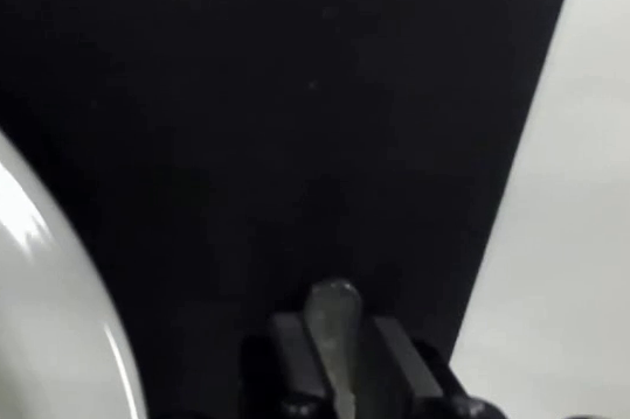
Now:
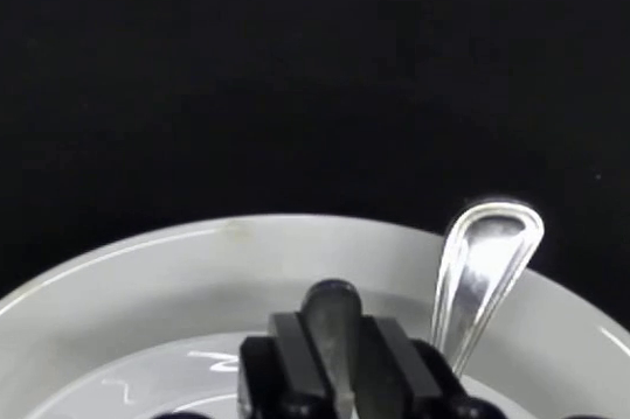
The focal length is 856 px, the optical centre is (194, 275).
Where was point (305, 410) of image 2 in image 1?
on the gripper
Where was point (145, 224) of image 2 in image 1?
out of view
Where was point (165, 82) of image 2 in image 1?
out of view
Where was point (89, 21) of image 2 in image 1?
out of view
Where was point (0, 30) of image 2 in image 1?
out of view
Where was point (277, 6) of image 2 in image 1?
out of view
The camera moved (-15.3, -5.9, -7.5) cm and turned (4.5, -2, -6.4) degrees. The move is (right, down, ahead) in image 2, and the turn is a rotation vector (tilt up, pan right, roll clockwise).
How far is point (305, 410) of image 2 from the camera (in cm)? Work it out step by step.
In image 1: it moves with the camera, so can't triangulate
Depth ≈ 12.9 cm
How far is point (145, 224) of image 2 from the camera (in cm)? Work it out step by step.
In image 1: out of view, so can't triangulate
Depth ≈ 23.0 cm
